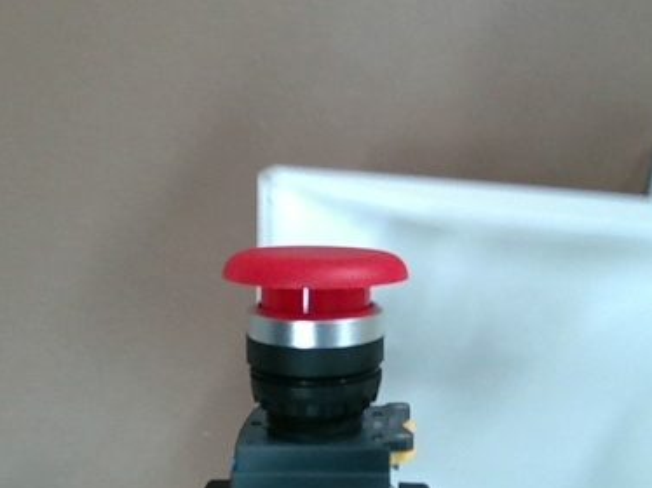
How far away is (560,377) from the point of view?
0.25 metres

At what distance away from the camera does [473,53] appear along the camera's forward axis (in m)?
0.37

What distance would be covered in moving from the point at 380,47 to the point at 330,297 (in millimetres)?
266

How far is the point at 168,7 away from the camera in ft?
1.28

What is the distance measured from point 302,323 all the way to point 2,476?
0.47m

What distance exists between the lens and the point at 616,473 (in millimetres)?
258

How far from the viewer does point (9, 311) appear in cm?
47.0

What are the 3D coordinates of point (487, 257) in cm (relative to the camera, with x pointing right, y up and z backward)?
(5.8, -0.5, -24.0)

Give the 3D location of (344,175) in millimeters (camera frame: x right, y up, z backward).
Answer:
(11, 40, -403)

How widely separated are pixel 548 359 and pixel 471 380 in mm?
31

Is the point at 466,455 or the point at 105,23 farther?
the point at 105,23

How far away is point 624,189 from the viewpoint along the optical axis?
0.38 metres

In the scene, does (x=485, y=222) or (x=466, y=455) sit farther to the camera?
(x=466, y=455)

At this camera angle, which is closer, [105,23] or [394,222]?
[394,222]

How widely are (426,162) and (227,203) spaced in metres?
0.12

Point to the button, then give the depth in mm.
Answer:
(314, 380), 142 mm

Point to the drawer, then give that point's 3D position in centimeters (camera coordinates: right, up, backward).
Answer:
(590, 433), at (10.3, -7.4, -25.4)

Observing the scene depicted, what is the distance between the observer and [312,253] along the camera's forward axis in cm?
15.5

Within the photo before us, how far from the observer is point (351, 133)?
39.6 cm
